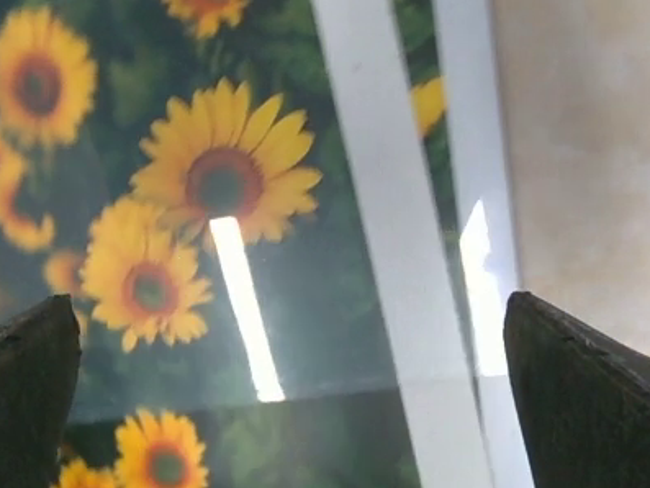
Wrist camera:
The range from the camera to the point at column 139, row 159 is 26.6 cm.
From the camera's viewpoint, the farther of the point at column 572, row 167 and the point at column 164, row 85 is the point at column 164, row 85.
For the point at column 544, row 58 versus the point at column 10, row 220, the deeper object is the point at column 10, row 220.
Of the point at column 185, row 397 and the point at column 604, row 176, the more distant from the viewpoint is the point at column 185, row 397.
The point at column 572, row 167 and the point at column 604, row 176 are 0.9 cm apart.
